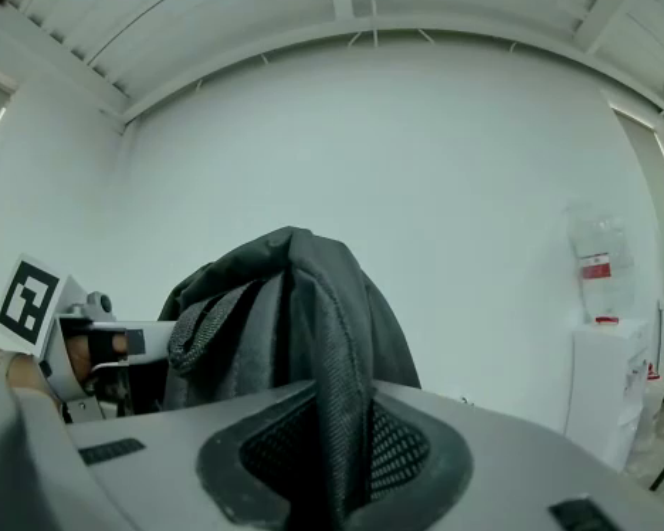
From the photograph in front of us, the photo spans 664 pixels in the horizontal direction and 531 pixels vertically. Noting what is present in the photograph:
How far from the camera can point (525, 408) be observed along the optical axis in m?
0.599

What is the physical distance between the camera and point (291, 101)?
0.973m

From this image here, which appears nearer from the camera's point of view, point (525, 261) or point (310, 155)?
point (525, 261)

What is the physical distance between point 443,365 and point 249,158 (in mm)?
1260

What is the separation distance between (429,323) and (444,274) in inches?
7.66

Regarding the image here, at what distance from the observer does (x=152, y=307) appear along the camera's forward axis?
0.969 meters

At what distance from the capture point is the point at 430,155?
81.9 centimetres

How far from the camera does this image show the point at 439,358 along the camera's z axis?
2.356ft

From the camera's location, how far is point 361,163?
0.872m

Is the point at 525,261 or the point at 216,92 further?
the point at 216,92

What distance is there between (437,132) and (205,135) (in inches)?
49.26

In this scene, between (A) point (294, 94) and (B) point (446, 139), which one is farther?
(A) point (294, 94)

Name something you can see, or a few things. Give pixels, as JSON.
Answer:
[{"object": "mesh-padded strap", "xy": [328, 425]}]

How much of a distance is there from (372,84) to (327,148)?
468mm

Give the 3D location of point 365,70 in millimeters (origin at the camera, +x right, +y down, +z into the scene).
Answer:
(167, -1073, 925)

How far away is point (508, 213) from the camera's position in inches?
28.47

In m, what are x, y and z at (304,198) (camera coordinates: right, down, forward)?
(-0.121, -0.292, 0.903)

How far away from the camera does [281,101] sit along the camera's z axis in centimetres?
98.3
